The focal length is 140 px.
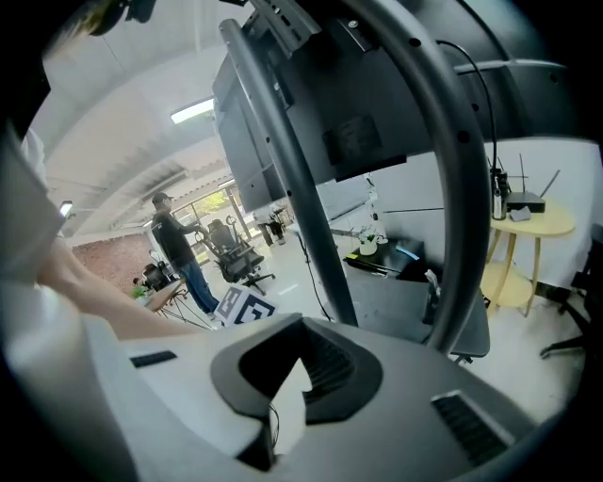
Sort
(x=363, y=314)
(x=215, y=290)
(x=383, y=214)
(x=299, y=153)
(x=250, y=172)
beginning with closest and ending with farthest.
(x=299, y=153)
(x=363, y=314)
(x=250, y=172)
(x=383, y=214)
(x=215, y=290)

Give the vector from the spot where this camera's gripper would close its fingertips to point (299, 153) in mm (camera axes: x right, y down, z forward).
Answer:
(3, -185, 93)

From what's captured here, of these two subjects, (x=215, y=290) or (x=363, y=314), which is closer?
(x=363, y=314)

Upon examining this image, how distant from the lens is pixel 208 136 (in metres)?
2.13

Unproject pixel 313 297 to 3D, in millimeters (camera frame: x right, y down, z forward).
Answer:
(123, 620, 1458)

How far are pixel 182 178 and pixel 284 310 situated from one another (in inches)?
158.68

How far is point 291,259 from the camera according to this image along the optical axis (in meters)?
2.55

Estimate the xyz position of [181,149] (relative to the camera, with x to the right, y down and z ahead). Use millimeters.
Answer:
(-2364, -1788, 2022)

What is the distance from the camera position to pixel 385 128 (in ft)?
0.51

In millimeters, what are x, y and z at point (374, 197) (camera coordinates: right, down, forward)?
(607, -357, 1090)

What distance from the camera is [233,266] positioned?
1808mm

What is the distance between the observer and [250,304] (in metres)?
0.20

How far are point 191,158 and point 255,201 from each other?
12.071ft

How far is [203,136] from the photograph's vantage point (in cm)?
201.4

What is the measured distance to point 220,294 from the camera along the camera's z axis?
7.779 feet

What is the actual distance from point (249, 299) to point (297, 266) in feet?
6.74

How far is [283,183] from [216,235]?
7.409 feet

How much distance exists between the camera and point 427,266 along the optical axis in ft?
2.73

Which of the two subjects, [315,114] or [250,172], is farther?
[250,172]

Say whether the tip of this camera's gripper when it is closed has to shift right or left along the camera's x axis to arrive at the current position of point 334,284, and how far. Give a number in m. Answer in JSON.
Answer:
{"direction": "right", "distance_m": 0.070}

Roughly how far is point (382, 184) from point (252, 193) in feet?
2.80

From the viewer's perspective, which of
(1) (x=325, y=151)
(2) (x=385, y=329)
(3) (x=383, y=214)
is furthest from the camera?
(3) (x=383, y=214)

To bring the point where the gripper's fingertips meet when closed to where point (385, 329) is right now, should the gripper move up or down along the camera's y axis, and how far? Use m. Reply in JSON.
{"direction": "down", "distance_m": 0.178}

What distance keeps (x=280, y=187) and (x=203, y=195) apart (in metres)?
5.26

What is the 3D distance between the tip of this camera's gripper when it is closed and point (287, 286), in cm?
181.8

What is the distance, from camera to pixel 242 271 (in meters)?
1.81

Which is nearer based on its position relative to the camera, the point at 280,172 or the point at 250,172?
the point at 280,172
